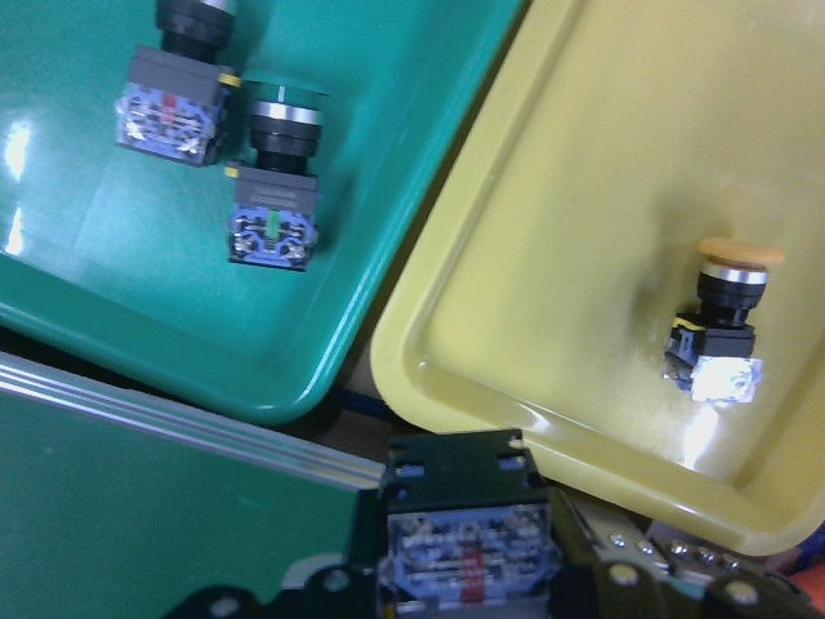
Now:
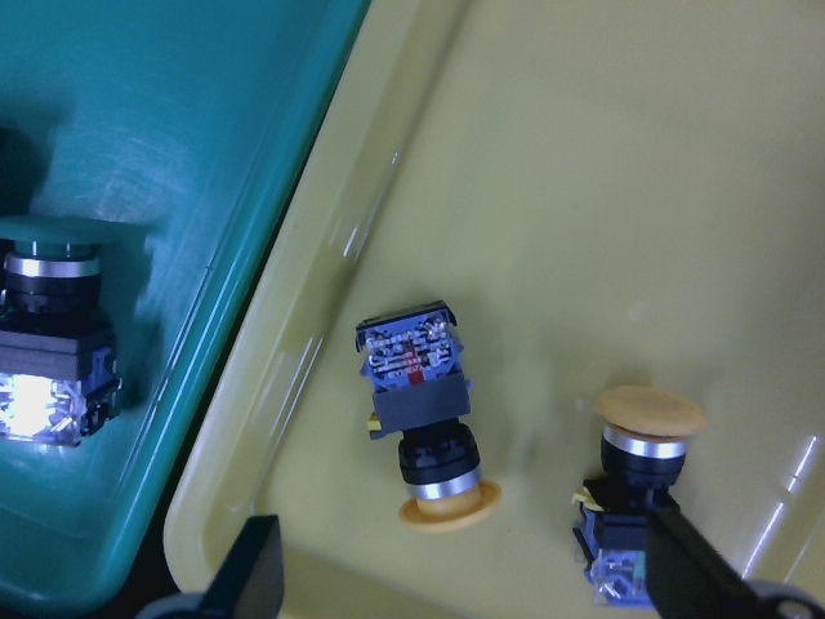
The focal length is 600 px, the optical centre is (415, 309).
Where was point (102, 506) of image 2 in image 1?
[292, 335]
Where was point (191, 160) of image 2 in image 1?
[390, 32]
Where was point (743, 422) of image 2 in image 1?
[789, 270]
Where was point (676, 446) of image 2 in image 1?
[762, 276]
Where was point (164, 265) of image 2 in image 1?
[360, 124]
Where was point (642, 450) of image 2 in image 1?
[736, 278]
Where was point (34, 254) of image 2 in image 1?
[279, 99]
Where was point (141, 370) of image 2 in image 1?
[333, 217]
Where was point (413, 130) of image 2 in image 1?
[574, 20]
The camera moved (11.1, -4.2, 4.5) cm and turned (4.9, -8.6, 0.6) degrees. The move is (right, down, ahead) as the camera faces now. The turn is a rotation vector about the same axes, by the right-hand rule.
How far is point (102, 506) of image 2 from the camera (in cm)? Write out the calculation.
In image 1: (292, 335)
Lens distortion: small
Without the rotation = (292, 335) rotated by (-4.9, 8.6, -0.6) degrees = (384, 387)
Disparity in x = 384 − 102 = 282 px
Pixels from centre = 384 − 415 = -31 px
Depth = (focal length × move right − pixels from centre × move ahead) ÷ disparity = (600 × 11.1 − (-31) × 4.5) ÷ 282 = (6660 − (-139.5)) ÷ 282 = 6799.5 ÷ 282 = 24.1 cm
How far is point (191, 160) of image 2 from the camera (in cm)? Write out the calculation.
In image 1: (390, 32)
Lens distortion: small
Without the rotation = (390, 32) rotated by (-4.9, 8.6, -0.6) degrees = (477, 91)
Disparity in x = 477 − 191 = 286 px
Pixels from centre = 477 − 415 = 62 px
Depth = (focal length × move right − pixels from centre × move ahead) ÷ disparity = (600 × 11.1 − 62 × 4.5) ÷ 286 = (6660 − 279) ÷ 286 = 6381 ÷ 286 = 22.3 cm
